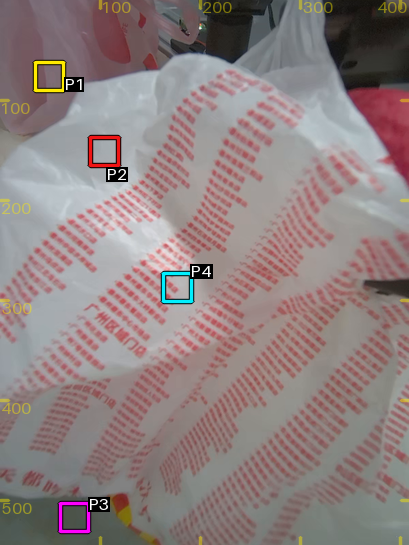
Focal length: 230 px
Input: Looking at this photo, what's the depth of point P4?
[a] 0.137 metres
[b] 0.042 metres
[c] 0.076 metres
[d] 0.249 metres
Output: c
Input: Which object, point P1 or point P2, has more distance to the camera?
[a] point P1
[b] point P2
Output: a
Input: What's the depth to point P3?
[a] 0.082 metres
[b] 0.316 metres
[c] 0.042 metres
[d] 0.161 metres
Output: d
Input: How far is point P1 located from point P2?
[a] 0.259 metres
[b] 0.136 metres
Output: a
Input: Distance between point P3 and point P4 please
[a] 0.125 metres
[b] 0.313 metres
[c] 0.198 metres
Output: c
